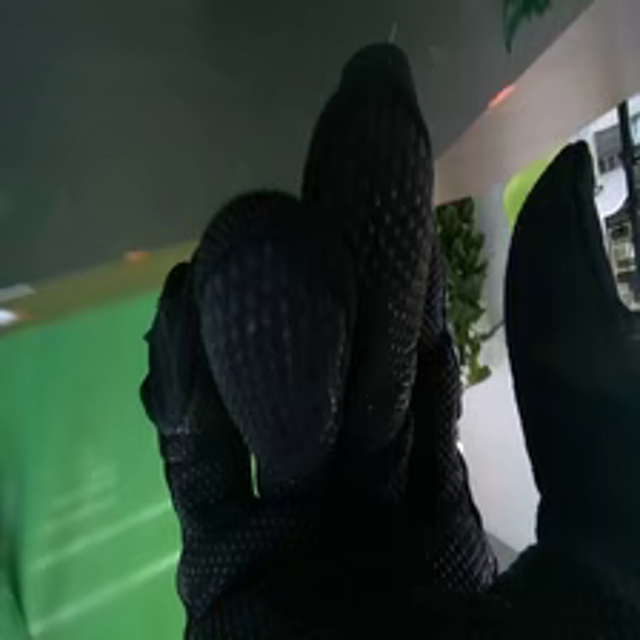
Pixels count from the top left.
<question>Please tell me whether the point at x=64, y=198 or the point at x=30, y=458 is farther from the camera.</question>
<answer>It's the point at x=30, y=458.</answer>
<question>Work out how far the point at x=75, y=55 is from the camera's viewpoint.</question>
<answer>The depth is 123 mm.</answer>
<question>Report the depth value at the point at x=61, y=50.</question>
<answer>I'd say 119 mm.</answer>
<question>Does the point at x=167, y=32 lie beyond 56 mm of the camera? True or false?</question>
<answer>true</answer>
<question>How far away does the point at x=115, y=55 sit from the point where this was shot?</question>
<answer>The point at x=115, y=55 sits about 128 mm away.</answer>
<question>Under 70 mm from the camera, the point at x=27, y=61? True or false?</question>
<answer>false</answer>
